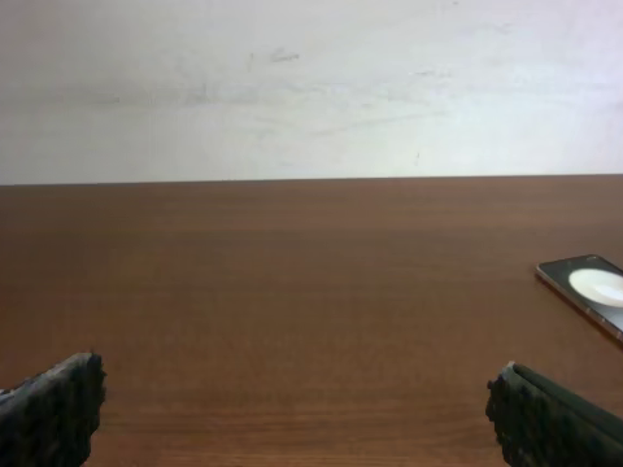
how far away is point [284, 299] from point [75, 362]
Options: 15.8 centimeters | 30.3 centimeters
30.3 centimeters
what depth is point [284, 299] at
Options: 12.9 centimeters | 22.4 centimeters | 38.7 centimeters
38.7 centimeters
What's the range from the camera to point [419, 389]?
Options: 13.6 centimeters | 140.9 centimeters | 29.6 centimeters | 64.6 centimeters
29.6 centimeters
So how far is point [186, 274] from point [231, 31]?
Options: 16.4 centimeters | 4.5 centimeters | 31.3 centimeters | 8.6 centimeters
31.3 centimeters
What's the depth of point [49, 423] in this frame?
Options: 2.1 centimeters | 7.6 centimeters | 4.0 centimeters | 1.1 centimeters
7.6 centimeters
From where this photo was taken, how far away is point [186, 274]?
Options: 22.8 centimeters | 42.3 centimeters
42.3 centimeters
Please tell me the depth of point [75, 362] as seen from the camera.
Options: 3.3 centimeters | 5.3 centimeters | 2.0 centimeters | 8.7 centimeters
8.7 centimeters
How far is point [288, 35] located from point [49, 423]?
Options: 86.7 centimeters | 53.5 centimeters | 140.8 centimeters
53.5 centimeters
